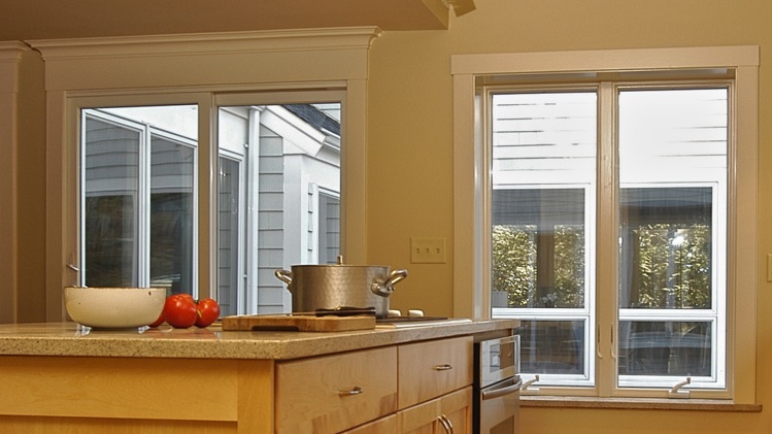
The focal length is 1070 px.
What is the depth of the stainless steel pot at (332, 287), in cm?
277.3
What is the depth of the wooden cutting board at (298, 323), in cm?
208.4
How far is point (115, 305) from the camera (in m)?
2.014
